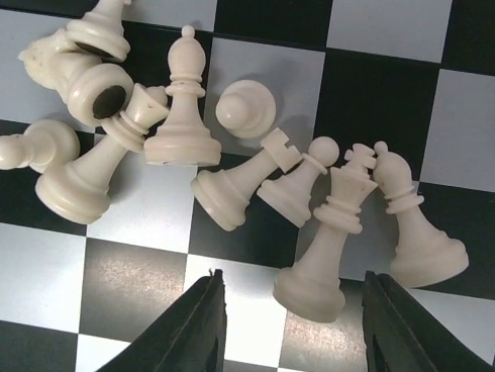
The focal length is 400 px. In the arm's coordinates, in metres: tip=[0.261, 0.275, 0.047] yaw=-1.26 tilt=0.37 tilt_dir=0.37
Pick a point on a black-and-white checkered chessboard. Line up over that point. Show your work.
Black-and-white checkered chessboard: pixel (413, 31)
Going straight down, the gripper lands at: (294, 289)
Gap right in the image ≈ 0.032 m
Gap up in the image ≈ 0.066 m
Image right, in the arm's axes = (cos(yaw), sin(yaw)) = (cos(-1.26), sin(-1.26)) = (0.306, -0.952)
Image up, in the arm's axes = (-sin(yaw), cos(yaw)) = (0.952, 0.306)
Move = gap right × image right + gap up × image up = 0.032 × (0.306, -0.952) + 0.066 × (0.952, 0.306) = (0.073, -0.010) m
Target = tip + move = (0.261, 0.275) + (0.073, -0.010) = (0.334, 0.265) m
Distance to move = √(0.073² + (-0.010)²) = 0.074 m
Lined up before moving (within 0.02 m)? 0.074 ≥ 0.02, so no
